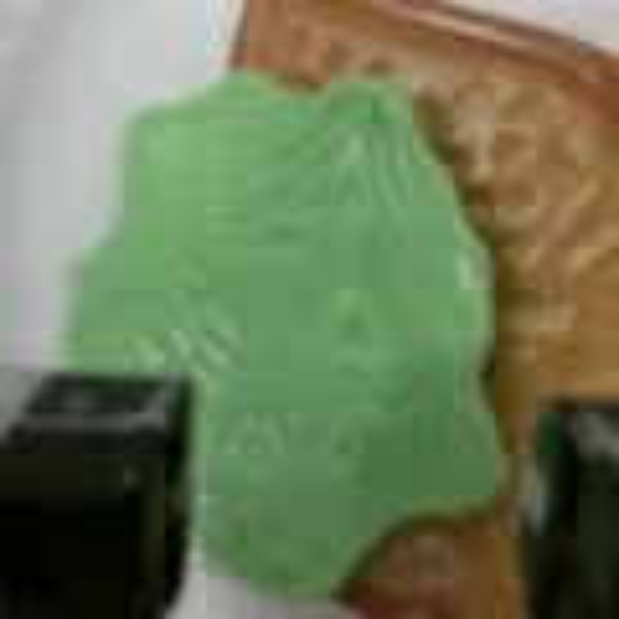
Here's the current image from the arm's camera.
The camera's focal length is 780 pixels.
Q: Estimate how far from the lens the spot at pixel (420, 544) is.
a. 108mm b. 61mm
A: a
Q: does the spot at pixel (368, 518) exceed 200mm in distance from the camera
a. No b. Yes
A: a
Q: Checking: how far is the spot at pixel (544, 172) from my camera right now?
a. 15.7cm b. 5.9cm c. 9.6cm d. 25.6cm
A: c
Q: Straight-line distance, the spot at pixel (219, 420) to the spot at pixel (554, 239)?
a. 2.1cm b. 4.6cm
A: b
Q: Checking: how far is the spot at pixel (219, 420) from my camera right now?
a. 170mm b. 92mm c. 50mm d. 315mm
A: b
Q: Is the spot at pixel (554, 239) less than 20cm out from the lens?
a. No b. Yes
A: b
